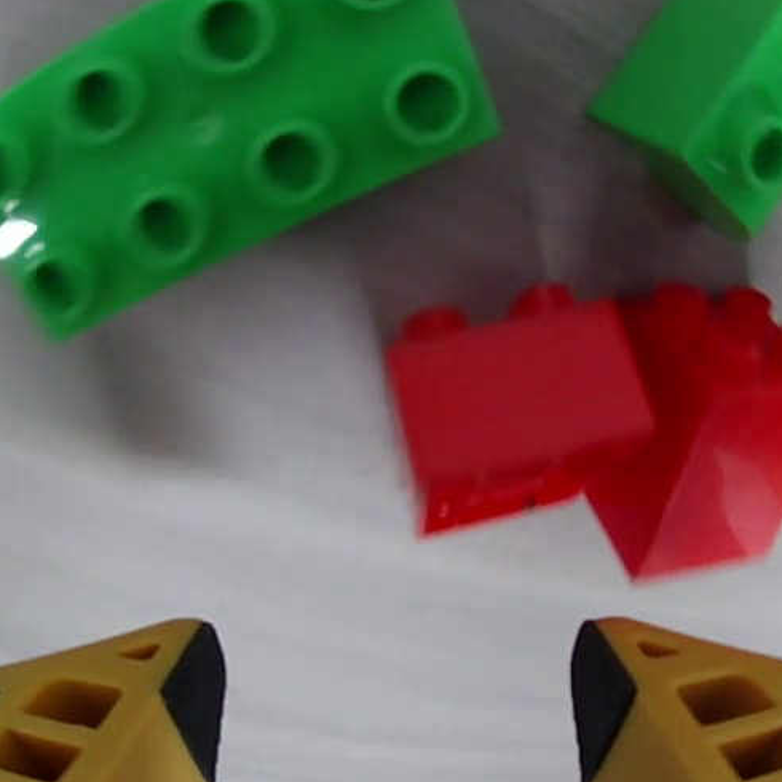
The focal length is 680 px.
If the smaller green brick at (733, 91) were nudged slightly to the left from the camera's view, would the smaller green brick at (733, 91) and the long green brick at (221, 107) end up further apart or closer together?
closer together
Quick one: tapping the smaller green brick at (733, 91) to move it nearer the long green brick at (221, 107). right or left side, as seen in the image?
right
